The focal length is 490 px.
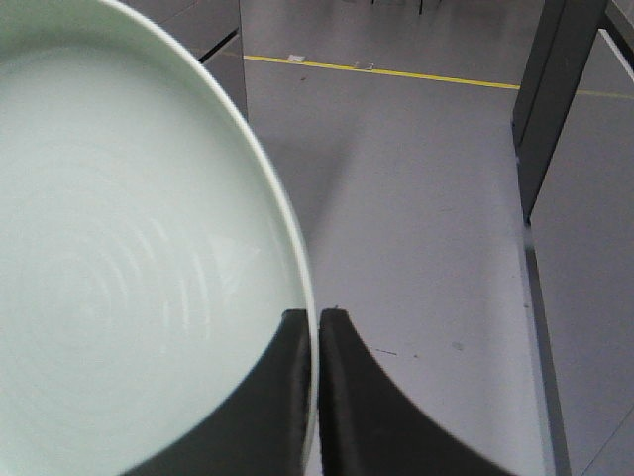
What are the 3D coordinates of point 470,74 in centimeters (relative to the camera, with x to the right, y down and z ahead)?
(95.2, -89.0, 297.1)

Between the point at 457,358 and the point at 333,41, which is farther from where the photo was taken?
the point at 333,41

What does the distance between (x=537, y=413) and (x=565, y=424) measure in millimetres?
135

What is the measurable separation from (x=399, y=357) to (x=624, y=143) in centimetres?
75.6

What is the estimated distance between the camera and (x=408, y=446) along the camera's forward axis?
0.07 metres

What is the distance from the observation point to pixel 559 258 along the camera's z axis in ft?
4.36

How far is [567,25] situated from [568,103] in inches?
14.13

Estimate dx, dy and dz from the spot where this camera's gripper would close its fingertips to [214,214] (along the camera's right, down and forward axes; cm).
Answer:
(-2.9, -3.2, 2.1)

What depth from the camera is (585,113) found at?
4.292 feet

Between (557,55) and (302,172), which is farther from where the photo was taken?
(302,172)

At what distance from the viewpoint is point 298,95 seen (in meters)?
2.72

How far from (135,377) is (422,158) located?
7.060 ft

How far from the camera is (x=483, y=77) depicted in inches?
116.00

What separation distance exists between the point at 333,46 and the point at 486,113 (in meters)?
1.27

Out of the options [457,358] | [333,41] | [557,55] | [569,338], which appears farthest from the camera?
[333,41]

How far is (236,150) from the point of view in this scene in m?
0.13

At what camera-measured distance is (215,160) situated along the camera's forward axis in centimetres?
13.8

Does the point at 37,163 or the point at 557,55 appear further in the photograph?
the point at 557,55

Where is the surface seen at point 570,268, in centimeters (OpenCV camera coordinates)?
(64.9, 11.8, 123.8)

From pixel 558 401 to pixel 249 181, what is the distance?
1.29 m

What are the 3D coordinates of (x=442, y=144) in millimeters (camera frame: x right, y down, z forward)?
(611, -366, 2309)

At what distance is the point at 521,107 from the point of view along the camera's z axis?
2268mm

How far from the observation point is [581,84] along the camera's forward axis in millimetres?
1375

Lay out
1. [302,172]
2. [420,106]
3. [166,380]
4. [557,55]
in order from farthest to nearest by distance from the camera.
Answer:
[420,106] > [302,172] > [557,55] > [166,380]

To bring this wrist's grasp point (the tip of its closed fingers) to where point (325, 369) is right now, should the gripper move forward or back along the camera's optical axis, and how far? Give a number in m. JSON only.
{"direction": "back", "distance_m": 0.026}

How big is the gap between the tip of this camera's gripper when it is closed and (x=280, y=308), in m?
0.02

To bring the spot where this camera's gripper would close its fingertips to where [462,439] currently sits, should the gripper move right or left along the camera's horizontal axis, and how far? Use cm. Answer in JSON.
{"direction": "right", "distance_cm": 35.8}
